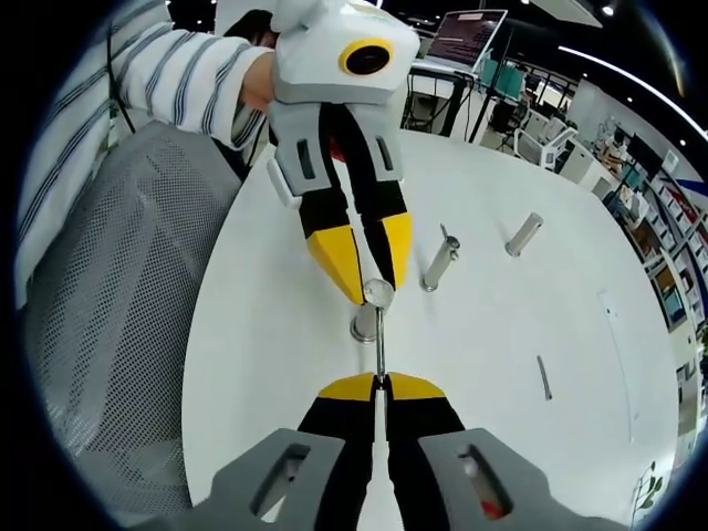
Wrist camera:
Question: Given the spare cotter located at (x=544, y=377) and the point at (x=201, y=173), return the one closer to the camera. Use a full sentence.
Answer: Between the point at (x=201, y=173) and the spare cotter located at (x=544, y=377), the nearer to the camera turns out to be the spare cotter located at (x=544, y=377).

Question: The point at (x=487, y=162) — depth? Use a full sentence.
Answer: Looking through the camera, the point at (x=487, y=162) is about 445 mm away.

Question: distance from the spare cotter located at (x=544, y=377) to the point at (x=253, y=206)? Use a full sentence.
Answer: As the crow flies, the spare cotter located at (x=544, y=377) to the point at (x=253, y=206) is 398 mm.

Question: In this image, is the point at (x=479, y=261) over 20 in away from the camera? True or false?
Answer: False.

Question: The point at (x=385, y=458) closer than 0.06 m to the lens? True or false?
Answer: False.

